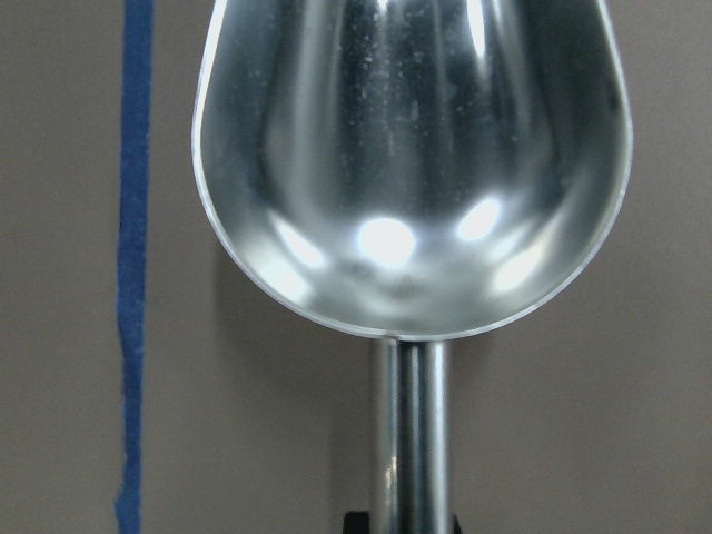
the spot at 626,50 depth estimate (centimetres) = 18.2
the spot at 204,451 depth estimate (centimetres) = 18.3
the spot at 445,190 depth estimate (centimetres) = 15.6
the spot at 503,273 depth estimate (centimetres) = 14.7
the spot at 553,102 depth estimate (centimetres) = 15.7
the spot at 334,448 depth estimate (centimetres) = 18.5
